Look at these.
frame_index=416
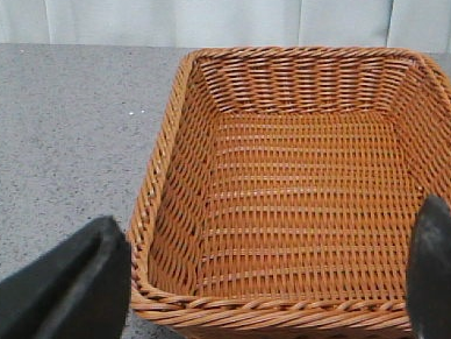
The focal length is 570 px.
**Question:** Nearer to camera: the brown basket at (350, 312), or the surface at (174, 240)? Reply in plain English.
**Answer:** The brown basket at (350, 312) and the surface at (174, 240) differ in depth, and the closer of them is the brown basket at (350, 312).

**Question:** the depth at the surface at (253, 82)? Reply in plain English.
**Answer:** The depth of the surface at (253, 82) is 55.7 centimetres.

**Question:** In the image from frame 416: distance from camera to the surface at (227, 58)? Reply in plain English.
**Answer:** The scene depth at the surface at (227, 58) is 55.0 centimetres.

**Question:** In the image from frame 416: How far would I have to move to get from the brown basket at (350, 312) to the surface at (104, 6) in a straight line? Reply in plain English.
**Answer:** The distance of the brown basket at (350, 312) from the surface at (104, 6) is about 55.0 centimetres.

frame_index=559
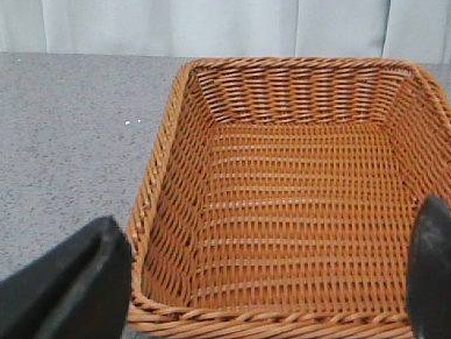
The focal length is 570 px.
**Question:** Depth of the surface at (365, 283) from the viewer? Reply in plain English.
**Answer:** The surface at (365, 283) lies at roughly 38.2 centimetres from the camera.

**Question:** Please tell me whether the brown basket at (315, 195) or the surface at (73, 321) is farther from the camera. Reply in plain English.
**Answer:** As for the brown basket at (315, 195) and the surface at (73, 321), the farther away is the brown basket at (315, 195).

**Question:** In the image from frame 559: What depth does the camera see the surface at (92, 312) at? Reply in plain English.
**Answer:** From where the picture was taken, the surface at (92, 312) is about 9.5 centimetres away.

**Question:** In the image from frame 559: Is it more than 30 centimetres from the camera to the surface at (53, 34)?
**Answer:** yes

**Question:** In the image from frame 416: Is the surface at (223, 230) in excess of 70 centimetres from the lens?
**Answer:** no

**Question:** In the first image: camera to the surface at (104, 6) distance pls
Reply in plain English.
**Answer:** Measured from the camera, the surface at (104, 6) is 71.0 centimetres away.

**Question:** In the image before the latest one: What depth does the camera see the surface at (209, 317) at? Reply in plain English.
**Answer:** The surface at (209, 317) appears at a camera distance of 27.9 centimetres.

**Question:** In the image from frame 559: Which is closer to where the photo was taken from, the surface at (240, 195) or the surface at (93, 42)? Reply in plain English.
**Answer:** In the comparison between the surface at (240, 195) and the surface at (93, 42), the closer to the camera is the surface at (240, 195).

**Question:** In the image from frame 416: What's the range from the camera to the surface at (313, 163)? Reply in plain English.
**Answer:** Relative to the camera, the surface at (313, 163) sits at a depth of 49.1 centimetres.

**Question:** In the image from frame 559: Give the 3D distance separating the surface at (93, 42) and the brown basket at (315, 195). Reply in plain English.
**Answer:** The straight-line distance between the surface at (93, 42) and the brown basket at (315, 195) is 40.4 centimetres.

